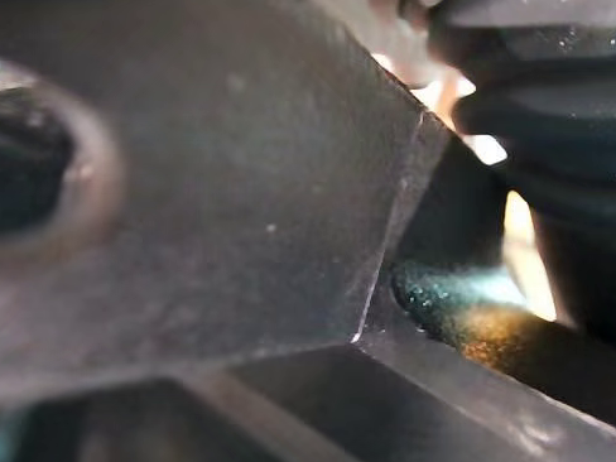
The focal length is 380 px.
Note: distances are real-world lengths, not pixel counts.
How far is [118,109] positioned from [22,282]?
46 millimetres

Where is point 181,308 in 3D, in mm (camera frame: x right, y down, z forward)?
(-32, 20, 101)

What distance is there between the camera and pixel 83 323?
0.304 ft

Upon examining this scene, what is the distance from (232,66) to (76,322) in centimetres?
6.7

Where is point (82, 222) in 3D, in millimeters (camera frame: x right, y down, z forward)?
(-49, -2, 90)

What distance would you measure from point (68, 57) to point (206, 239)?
0.04 metres

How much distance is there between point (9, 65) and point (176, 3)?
39 mm

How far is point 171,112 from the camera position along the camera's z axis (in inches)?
2.65

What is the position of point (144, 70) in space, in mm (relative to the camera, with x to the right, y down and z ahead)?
(-25, -25, 65)

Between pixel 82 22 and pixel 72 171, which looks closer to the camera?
pixel 82 22

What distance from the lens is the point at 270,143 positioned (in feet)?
0.25

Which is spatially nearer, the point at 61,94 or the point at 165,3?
the point at 165,3

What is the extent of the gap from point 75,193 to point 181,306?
0.03m

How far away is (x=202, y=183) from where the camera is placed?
0.07 meters

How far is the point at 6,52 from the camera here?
0.08 meters

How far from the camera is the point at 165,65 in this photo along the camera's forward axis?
0.07 meters

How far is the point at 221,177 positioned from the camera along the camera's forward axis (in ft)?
0.24

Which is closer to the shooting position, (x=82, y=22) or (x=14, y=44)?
(x=82, y=22)

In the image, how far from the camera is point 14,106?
82 millimetres

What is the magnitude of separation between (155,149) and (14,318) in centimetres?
5.2

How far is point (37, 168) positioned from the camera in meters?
0.09
